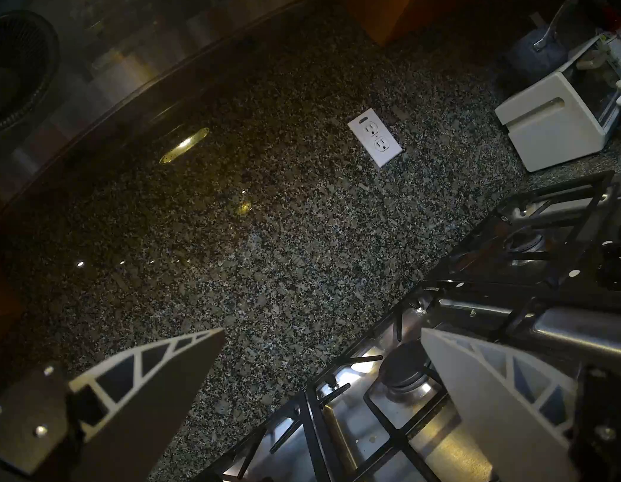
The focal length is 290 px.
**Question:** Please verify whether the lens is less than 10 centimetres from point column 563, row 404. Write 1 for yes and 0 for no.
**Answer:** 1

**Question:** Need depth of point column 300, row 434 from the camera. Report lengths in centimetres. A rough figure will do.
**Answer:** 37 centimetres.

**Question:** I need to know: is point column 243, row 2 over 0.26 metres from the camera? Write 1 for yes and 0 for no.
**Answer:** 1

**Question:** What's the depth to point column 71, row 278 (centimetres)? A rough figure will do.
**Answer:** 48 centimetres.

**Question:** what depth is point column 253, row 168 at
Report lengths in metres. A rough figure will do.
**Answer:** 0.55 metres.

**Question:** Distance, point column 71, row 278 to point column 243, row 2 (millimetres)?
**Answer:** 592 millimetres.

